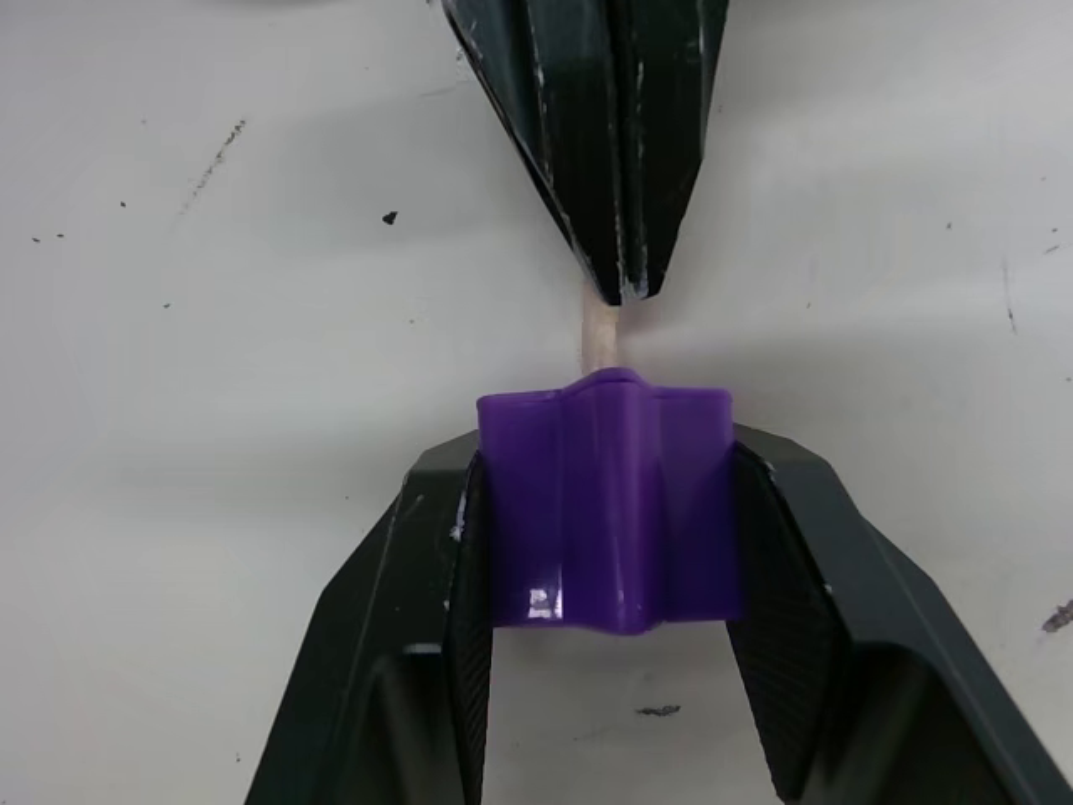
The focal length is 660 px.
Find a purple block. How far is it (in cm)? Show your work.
Location: (609, 465)
Edge pixels: (602, 371), (618, 632)
Size in the image = √((618 - 602)² + (632 - 371)²) = 261 px
Actual size ≈ 3.0 cm
Depth = focal length · actual size / size in the image = 660 · 3.0 / 261 = 7.6 cm
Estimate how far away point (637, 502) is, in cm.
7.6
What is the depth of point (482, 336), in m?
0.10
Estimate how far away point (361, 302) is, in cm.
10.7
